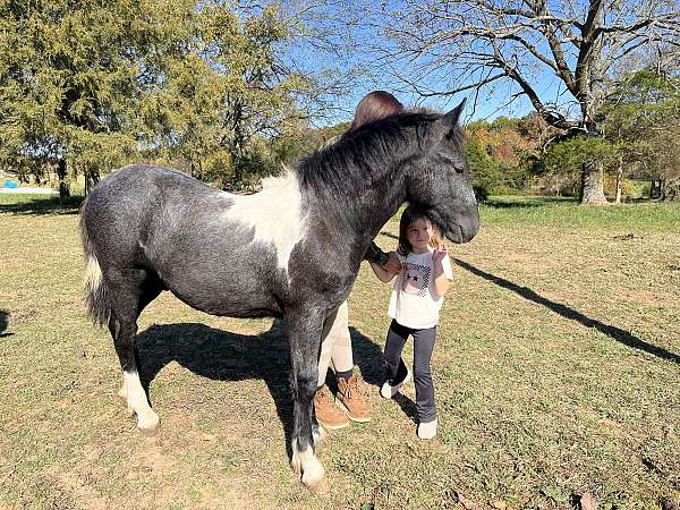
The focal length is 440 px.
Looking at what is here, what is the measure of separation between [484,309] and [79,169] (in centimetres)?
1612

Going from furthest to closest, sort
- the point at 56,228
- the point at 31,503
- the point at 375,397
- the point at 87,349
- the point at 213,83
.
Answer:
the point at 213,83 → the point at 56,228 → the point at 87,349 → the point at 375,397 → the point at 31,503

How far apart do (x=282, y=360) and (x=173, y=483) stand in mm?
1705

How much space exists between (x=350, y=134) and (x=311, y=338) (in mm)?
1145

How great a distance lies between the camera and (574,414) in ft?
10.7

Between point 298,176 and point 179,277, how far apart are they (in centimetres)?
92

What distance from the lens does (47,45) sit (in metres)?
14.9

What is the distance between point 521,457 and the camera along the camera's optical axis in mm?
2758

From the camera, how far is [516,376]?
12.6ft

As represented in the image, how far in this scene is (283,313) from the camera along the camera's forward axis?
2566mm

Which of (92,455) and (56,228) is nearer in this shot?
(92,455)

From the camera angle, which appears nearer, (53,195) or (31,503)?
(31,503)

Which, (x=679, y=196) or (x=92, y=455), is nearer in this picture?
(x=92, y=455)

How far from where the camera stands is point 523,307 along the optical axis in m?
5.79

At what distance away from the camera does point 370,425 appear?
314 cm

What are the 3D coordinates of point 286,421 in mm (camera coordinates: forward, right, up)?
(3166, -384, -1184)

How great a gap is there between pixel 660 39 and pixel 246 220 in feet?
54.4

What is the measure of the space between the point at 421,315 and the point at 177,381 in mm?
2164

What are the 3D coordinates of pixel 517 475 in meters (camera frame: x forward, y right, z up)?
(2.60, 1.04, -1.29)

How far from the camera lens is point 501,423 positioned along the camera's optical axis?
10.3ft

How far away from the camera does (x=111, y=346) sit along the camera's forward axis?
448 cm

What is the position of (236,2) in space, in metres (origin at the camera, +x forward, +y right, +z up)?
(20.64, -4.82, 11.73)

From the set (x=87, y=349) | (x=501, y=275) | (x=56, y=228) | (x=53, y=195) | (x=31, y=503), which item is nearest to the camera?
(x=31, y=503)
